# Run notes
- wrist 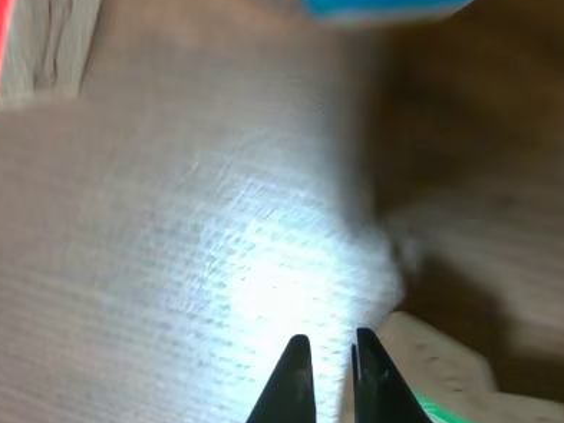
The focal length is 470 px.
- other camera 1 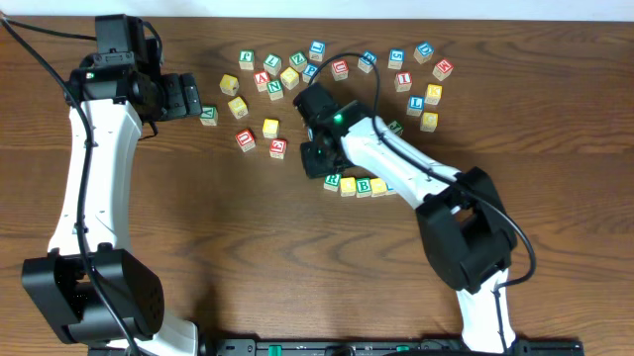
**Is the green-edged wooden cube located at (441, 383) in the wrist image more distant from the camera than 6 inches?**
Nope

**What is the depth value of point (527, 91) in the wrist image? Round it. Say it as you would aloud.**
Four inches

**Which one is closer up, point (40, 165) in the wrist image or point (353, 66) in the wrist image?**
Point (353, 66) in the wrist image

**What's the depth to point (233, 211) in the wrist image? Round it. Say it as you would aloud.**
Five inches

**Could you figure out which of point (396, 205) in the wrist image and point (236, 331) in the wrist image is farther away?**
Point (236, 331) in the wrist image

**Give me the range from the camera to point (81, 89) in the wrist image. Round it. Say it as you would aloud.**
Five inches

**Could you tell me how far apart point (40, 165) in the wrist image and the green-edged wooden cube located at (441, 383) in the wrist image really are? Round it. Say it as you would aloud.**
Five inches

